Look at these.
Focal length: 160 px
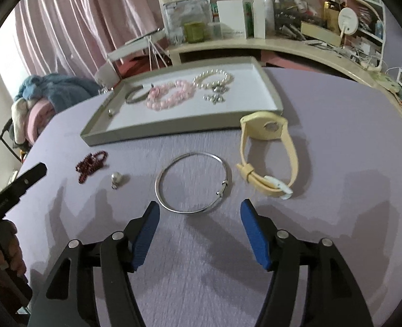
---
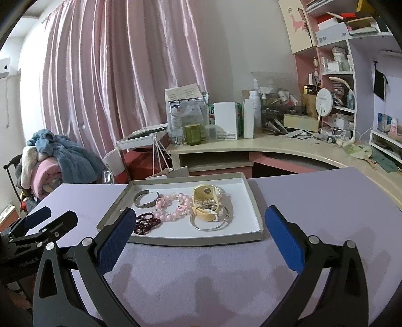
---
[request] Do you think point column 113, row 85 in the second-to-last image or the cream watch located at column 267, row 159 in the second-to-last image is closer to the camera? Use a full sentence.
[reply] Looking at point column 113, row 85 in the second-to-last image and the cream watch located at column 267, row 159 in the second-to-last image, the camera sits closer to the cream watch located at column 267, row 159 in the second-to-last image.
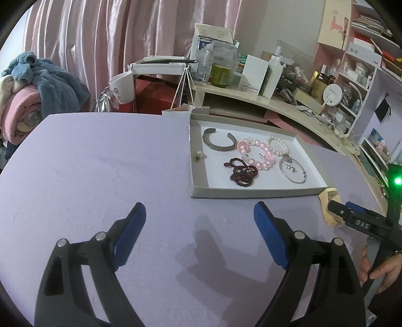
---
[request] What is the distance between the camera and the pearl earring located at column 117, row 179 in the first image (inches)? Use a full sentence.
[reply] In camera coordinates, the pearl earring located at column 117, row 179 in the first image has a depth of 6.6 inches.
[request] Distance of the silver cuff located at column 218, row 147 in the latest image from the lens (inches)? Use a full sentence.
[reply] Looking through the camera, the silver cuff located at column 218, row 147 in the latest image is about 10.9 inches away.
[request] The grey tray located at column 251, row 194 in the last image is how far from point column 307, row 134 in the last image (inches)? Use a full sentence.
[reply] The distance separating point column 307, row 134 in the last image and the grey tray located at column 251, row 194 in the last image is roughly 25.8 inches.
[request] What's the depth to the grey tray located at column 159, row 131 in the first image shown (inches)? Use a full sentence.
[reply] In camera coordinates, the grey tray located at column 159, row 131 in the first image shown has a depth of 7.5 inches.
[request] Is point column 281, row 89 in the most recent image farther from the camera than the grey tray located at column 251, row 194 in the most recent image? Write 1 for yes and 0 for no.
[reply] 1
